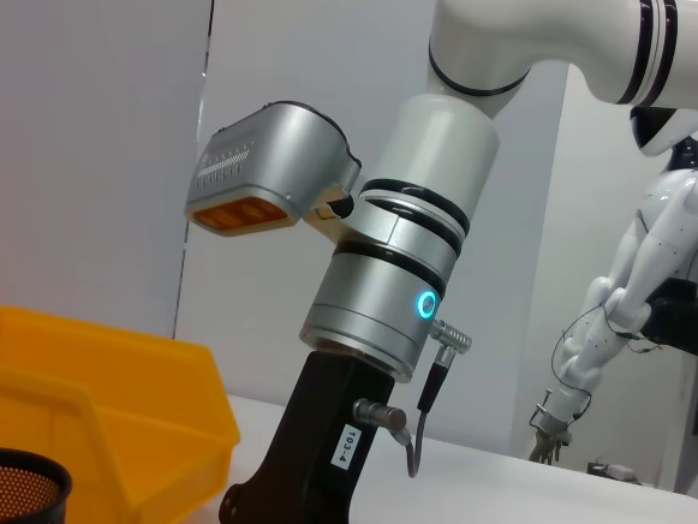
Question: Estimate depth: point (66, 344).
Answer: 56.4cm.

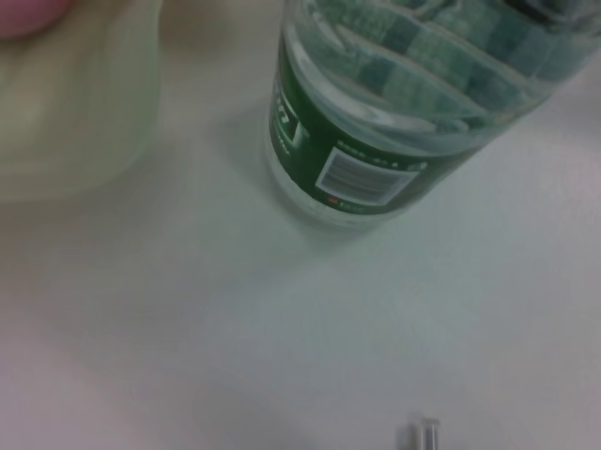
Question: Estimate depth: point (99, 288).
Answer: 19.2cm.

